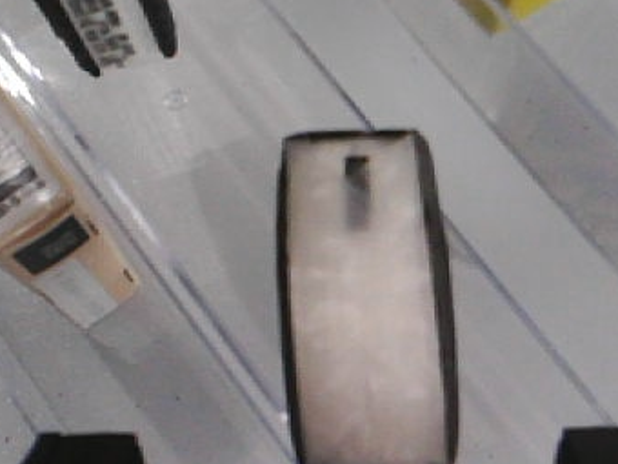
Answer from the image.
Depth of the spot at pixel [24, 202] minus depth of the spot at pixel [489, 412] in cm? -7.4
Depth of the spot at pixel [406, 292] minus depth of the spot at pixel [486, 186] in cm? -16.5
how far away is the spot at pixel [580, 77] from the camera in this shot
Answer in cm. 31.1
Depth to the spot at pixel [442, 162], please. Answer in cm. 30.1
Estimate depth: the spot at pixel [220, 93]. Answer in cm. 30.6
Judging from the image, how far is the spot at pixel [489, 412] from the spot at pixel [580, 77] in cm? 12.1
